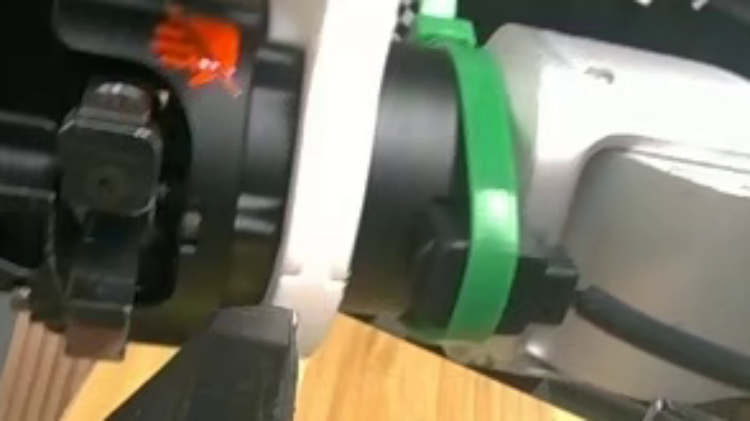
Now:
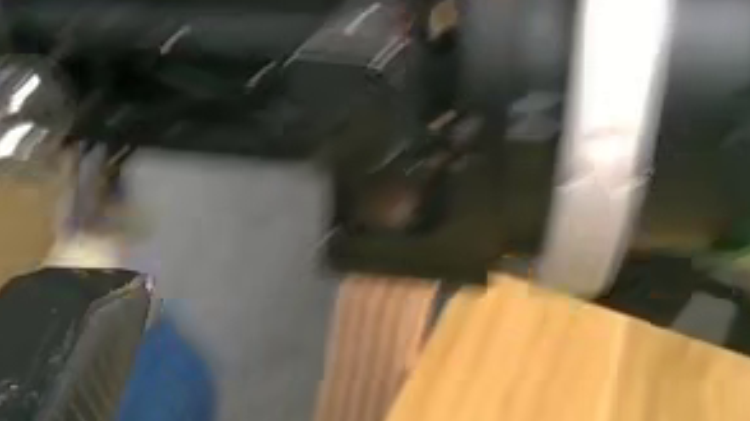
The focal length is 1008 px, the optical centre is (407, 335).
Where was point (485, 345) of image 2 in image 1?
hidden
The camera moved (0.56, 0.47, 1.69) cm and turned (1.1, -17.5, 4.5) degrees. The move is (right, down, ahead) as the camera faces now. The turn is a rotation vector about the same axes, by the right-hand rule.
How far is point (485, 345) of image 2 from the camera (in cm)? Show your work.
Match in image 1: hidden, so can't triangulate
Estimated depth ≈ 49.4 cm
